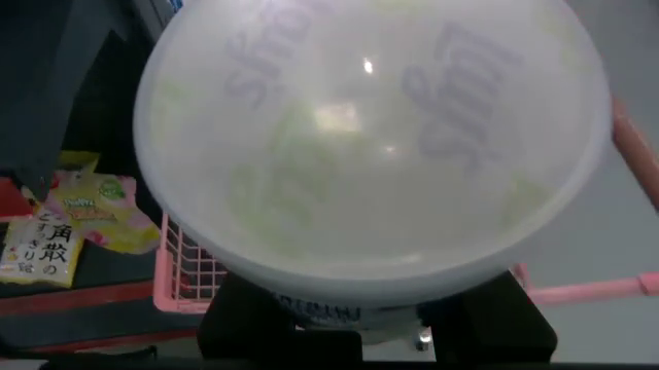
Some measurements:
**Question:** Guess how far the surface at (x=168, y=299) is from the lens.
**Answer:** It's roughly 415 mm from the lens.

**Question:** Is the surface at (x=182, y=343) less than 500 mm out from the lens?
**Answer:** No.

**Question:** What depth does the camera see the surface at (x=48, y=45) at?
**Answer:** About 311 mm.

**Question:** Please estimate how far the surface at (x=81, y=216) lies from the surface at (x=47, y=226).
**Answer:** Roughly 150 mm in a straight line.

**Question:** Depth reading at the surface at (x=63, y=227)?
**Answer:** Around 621 mm.

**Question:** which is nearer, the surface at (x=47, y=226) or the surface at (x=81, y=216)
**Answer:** I'd say the surface at (x=81, y=216).

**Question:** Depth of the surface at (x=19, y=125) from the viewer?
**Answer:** Somewhere near 271 mm.

